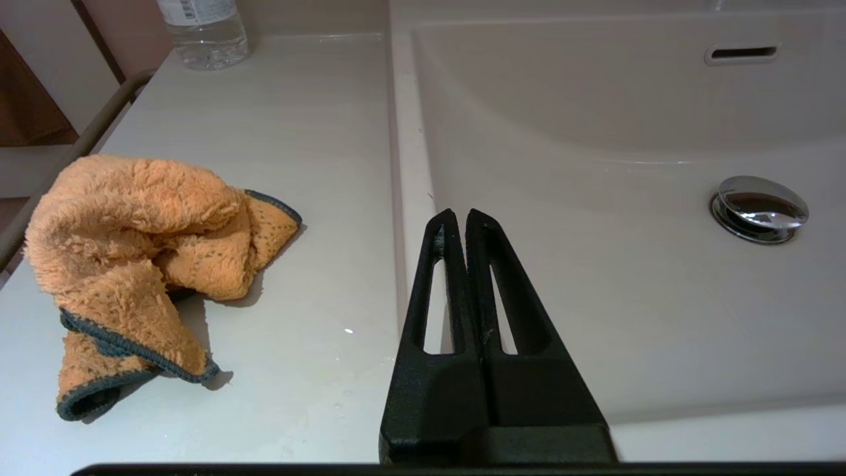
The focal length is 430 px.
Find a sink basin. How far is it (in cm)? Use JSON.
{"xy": [593, 132], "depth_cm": 39.3}
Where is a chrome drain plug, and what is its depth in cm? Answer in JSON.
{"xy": [759, 207], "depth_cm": 35.5}
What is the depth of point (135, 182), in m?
0.205
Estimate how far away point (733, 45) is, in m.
0.362
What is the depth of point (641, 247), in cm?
33.5
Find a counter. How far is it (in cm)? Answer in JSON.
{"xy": [311, 164], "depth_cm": 31.7}
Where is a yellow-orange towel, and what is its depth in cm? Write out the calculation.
Location: (139, 264)
Opposite edges: (49, 294), (284, 246)
Apparent size = √((284 − 49)² + (294 − 246)²) = 240 px
Actual size ≈ 11.3 cm
Distance = focal length × actual size ÷ apparent size = 430 × 11.3 ÷ 240 = 20.2 cm
